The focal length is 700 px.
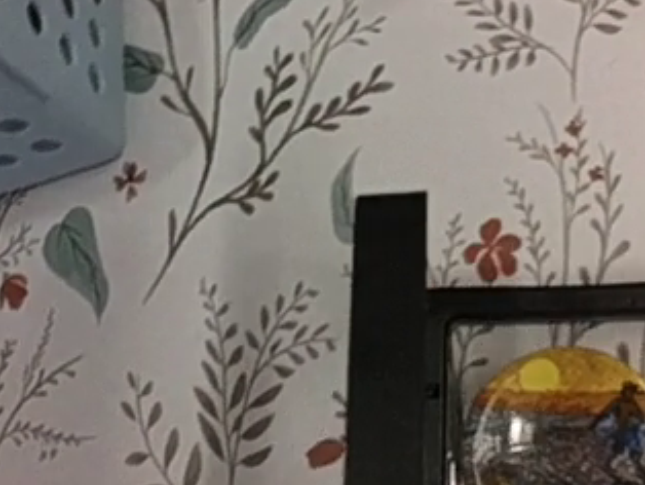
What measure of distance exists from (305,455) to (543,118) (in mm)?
101

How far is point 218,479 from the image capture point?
16.6 cm

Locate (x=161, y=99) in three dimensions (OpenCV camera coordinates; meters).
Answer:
(-0.047, -0.041, 0.198)

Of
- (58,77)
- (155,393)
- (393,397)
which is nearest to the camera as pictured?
(393,397)

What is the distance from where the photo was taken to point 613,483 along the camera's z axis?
12.8cm

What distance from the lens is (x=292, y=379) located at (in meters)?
0.167

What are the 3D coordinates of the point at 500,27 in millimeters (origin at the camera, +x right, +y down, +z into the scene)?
(47, -57, 177)

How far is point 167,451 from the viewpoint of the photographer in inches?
6.73

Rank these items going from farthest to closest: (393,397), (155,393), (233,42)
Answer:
(233,42), (155,393), (393,397)

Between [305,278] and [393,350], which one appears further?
[305,278]

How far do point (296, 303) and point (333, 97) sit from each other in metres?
0.055

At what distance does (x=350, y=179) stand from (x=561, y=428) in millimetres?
81

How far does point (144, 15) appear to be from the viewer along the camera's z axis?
0.683 ft

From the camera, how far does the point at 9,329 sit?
0.193 meters

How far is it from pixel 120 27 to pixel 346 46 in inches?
2.77

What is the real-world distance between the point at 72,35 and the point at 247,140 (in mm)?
54

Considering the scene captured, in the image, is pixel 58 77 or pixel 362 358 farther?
pixel 58 77

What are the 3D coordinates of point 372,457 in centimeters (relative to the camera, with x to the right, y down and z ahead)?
(0.6, 2.7, 8.6)

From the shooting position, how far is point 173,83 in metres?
0.198

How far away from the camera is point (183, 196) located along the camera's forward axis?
18.8 centimetres

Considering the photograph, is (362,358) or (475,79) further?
(475,79)

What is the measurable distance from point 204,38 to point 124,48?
28 mm

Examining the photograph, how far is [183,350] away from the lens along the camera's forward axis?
177mm
